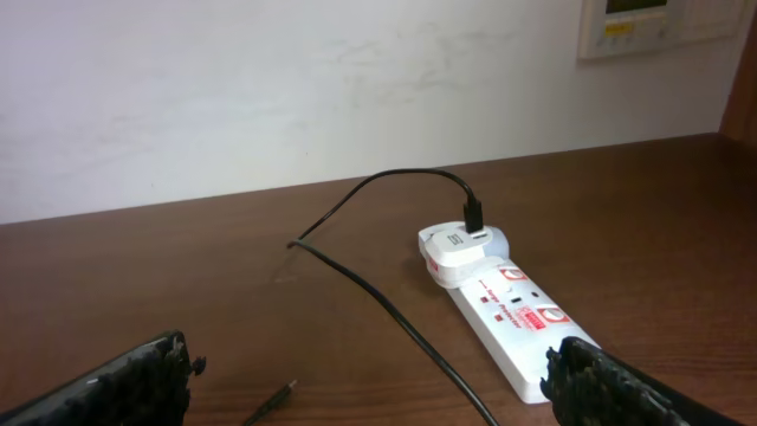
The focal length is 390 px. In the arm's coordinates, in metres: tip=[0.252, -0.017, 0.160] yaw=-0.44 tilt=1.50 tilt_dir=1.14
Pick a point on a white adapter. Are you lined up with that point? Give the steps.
White adapter: at (522, 324)
Where the gripper would land if it went straight down: below the image
Offset right in the image ≈ 0.089 m
Offset up in the image ≈ 0.144 m
Image right, in the arm's axes = (cos(yaw), sin(yaw)) = (cos(-0.44), sin(-0.44)) = (0.905, -0.426)
Image up, in the arm's axes = (-sin(yaw), cos(yaw)) = (0.426, 0.905)
Move = offset right · image right + offset up · image up = 0.089 · (0.905, -0.426) + 0.144 · (0.426, 0.905) = (0.142, 0.092) m
Goal = tip + move = (0.252, -0.017) + (0.142, 0.092) = (0.394, 0.075) m
Distance to move = √(0.142² + 0.092²) = 0.169 m
Lined up (within 0.02 m)? 0.169 ≥ 0.02, so no
